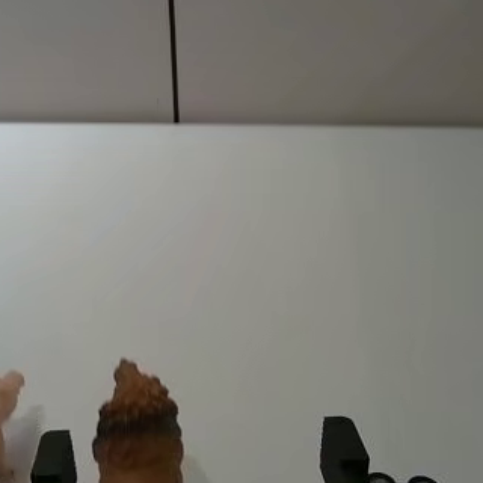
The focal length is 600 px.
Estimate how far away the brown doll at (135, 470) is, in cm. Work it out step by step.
Real span ≈ 2.9 cm
Edges: (100, 471), (180, 470)
Span in pixels = √((180 - 100)² + (471 - 470)²) = 80 px
Distance from the camera = focal length × real span / span in pixels = 600 × 2.9 / 80 = 21.8 cm
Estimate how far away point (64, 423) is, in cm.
29.2
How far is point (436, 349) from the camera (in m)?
0.319
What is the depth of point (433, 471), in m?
0.266
